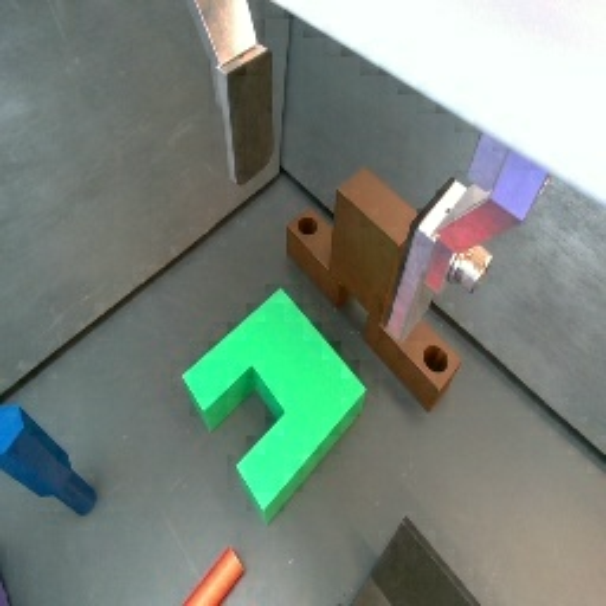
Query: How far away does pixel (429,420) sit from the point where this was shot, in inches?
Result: 11.8 inches
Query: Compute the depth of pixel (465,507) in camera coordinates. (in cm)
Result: 26.9 centimetres
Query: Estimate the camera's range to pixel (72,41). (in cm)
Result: 30.7 centimetres
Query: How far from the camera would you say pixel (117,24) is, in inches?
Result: 12.7 inches
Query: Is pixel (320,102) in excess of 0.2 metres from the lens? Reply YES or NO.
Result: YES
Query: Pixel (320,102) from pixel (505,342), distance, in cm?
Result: 26.3 centimetres
